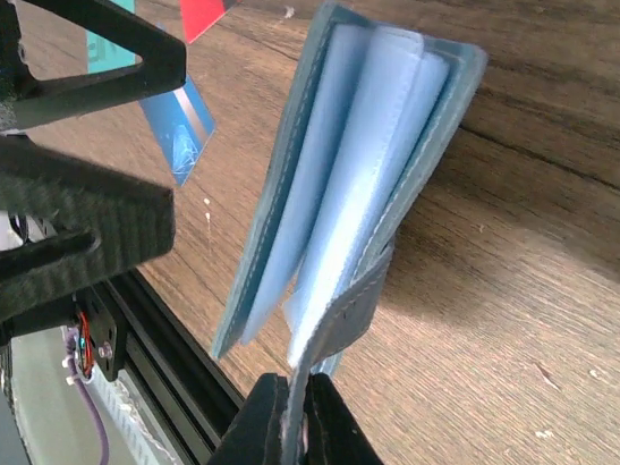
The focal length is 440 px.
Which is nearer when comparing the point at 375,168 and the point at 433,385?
the point at 375,168

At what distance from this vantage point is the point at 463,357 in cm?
15.2

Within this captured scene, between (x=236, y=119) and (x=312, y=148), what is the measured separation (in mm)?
135

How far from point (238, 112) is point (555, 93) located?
0.143 m

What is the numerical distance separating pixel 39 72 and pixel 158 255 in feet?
1.518

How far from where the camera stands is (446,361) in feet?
0.514

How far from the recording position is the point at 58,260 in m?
0.087

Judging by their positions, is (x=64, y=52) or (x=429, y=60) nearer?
(x=429, y=60)

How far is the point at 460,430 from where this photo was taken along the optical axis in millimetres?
156

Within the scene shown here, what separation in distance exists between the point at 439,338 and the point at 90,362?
0.348 m

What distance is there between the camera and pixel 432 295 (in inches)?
6.20

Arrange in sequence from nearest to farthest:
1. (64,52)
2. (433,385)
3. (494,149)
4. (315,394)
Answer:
1. (315,394)
2. (494,149)
3. (433,385)
4. (64,52)

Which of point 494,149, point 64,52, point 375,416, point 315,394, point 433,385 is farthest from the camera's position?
point 64,52

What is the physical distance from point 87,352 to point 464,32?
15.44 inches

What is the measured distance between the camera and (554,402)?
133mm

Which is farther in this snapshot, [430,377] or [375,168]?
[430,377]

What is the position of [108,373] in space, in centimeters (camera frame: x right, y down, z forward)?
(-17.6, 12.3, 37.3)

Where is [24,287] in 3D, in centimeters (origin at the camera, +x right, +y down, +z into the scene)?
(-5.9, 1.1, 8.7)

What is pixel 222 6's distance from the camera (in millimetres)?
219

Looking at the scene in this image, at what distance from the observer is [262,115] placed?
0.208 meters

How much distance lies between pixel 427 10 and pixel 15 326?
15.37 inches

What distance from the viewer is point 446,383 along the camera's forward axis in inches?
6.21

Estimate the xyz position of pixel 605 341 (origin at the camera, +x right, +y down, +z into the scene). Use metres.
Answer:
(0.080, 0.030, 0.122)
